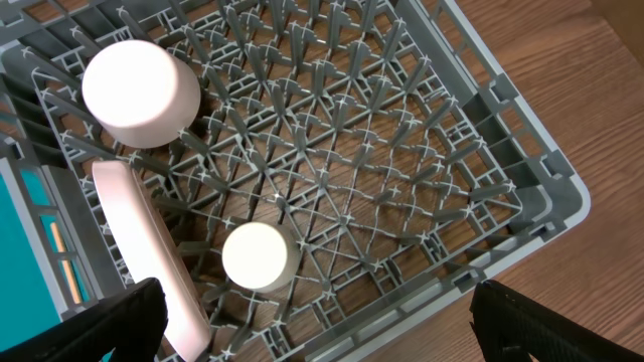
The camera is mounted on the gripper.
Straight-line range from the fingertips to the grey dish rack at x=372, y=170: 0.33 m.
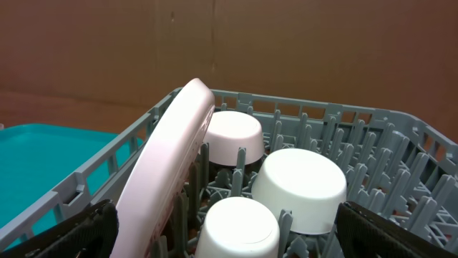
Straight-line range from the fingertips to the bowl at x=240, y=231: 0.08 m.
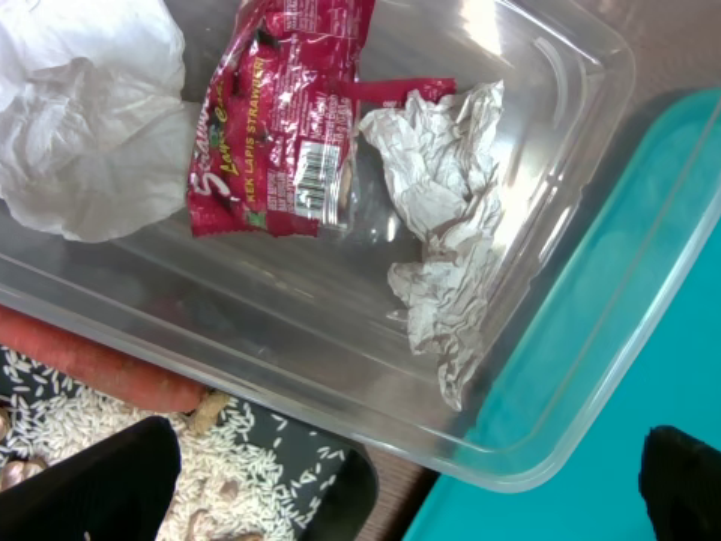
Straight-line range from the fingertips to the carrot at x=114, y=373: 0.17 m.
